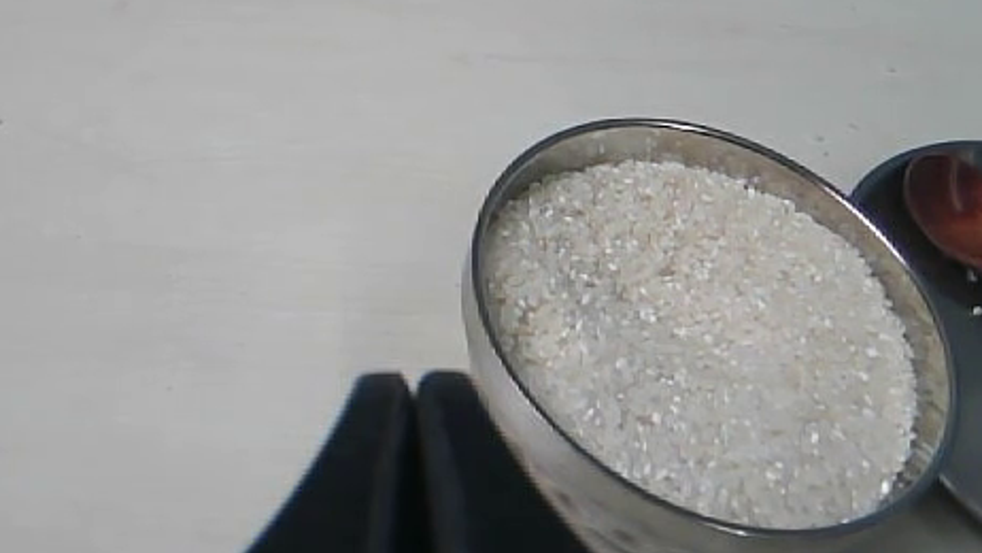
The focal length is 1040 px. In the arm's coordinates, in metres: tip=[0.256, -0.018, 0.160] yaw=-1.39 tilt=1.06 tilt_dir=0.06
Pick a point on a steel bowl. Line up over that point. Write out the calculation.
Steel bowl: at (706, 341)
Spot straight below the gripper: below the picture
Error right in the picture: about 0.114 m
Error up in the picture: about 0.099 m
Picture right, in the arm's axes = (cos(yaw), sin(yaw)) = (cos(-1.39), sin(-1.39)) = (0.180, -0.984)
Picture up, in the arm's axes = (-sin(yaw), cos(yaw)) = (0.984, 0.180)
Move = error right * picture right + error up * picture up = 0.114 * (0.180, -0.984) + 0.099 * (0.984, 0.180) = (0.118, -0.094) m
Goal = tip + move = (0.256, -0.018) + (0.118, -0.094) = (0.374, -0.112) m
Distance to move = sqrt(0.118^2 + (-0.094)^2) = 0.151 m
Lined up already (within 0.02 m)? 0.151 >= 0.02, so no
